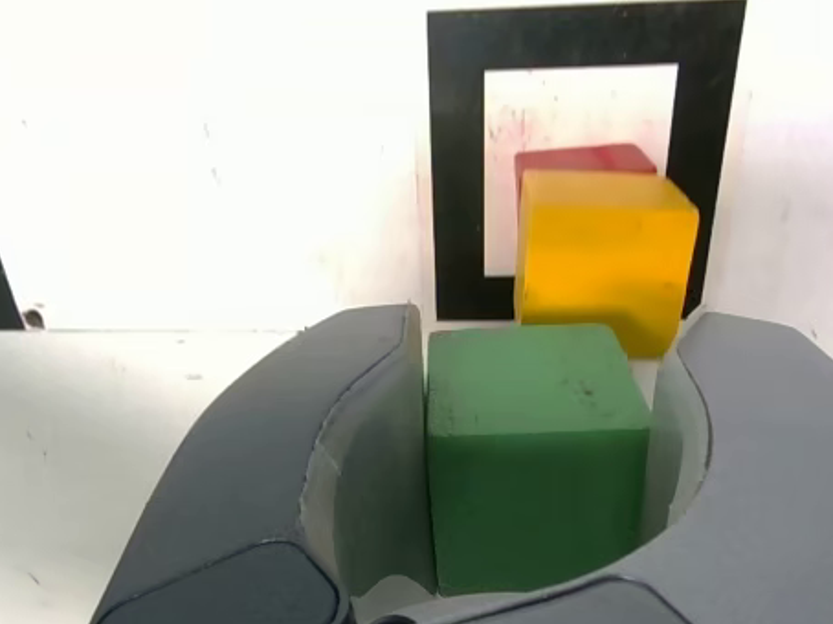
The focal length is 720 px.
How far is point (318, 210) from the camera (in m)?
0.258
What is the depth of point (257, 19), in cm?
23.0
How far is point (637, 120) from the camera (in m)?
0.235
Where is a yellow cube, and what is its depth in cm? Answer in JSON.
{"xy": [608, 239], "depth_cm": 16.5}
